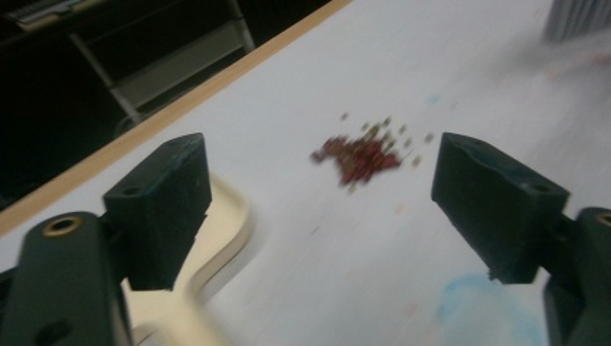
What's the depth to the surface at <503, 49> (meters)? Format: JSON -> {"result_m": 0.335}
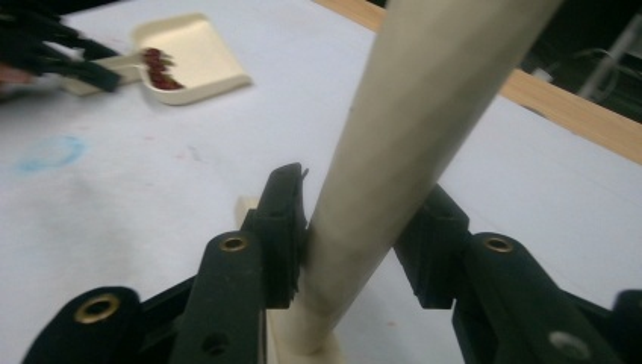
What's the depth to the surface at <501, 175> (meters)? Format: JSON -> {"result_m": 0.280}
